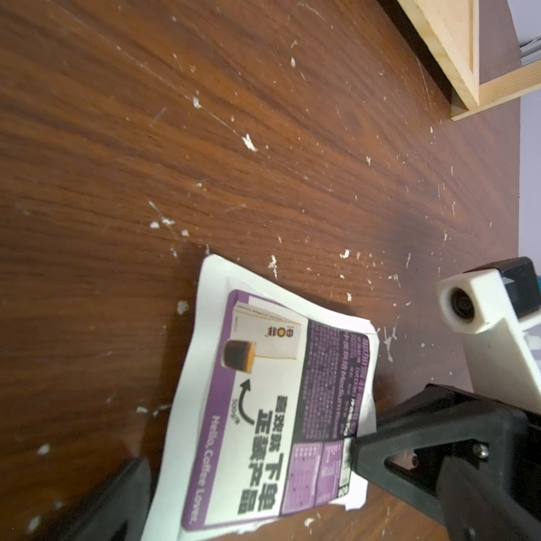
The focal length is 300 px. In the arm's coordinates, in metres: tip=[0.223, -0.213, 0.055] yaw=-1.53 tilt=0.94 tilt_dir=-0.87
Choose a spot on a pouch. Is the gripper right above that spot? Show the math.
Pouch: pixel (266, 402)
Spot straight below the gripper: (244, 442)
Offset right in the picture ≈ 0.009 m
Offset up in the picture ≈ 0.012 m
Picture right, in the arm's axes = (cos(yaw), sin(yaw)) = (cos(-1.53), sin(-1.53)) = (0.041, -0.999)
Picture up, in the arm's axes = (-sin(yaw), cos(yaw)) = (0.999, 0.041)
Move = offset right · picture right + offset up · picture up = 0.009 · (0.041, -0.999) + 0.012 · (0.999, 0.041) = (0.012, -0.008) m
New position = tip + move = (0.223, -0.213) + (0.012, -0.008) = (0.235, -0.221) m
Distance to move = √(0.012² + (-0.008)²) = 0.014 m
Lined up (within 0.02 m)? 0.014 < 0.02, so yes
